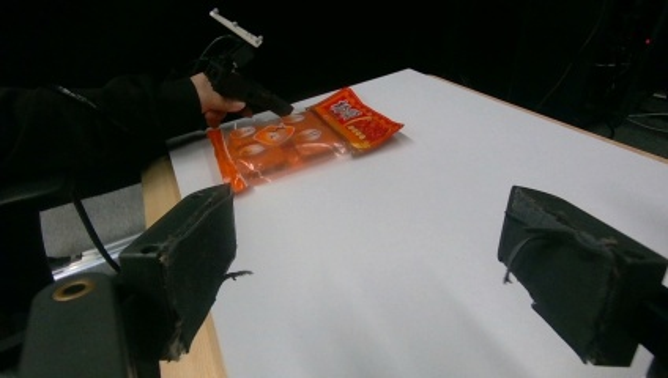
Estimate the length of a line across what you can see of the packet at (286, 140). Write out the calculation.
True size ≈ 25.5 cm
Edge pixels: (217, 163), (378, 112)
Apparent size = √((378 − 217)² + (163 − 112)²) = 169 px
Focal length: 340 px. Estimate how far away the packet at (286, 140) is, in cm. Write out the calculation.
Depth = focal length × true size ÷ apparent size = 340 × 25.5 ÷ 169 = 51.3 cm
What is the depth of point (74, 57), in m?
0.966
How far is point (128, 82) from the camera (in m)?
0.462
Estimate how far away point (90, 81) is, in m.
1.006
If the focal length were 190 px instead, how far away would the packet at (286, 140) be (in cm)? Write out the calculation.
Depth = focal length × true size ÷ apparent size = 190 × 25.5 ÷ 169 = 28.7 cm
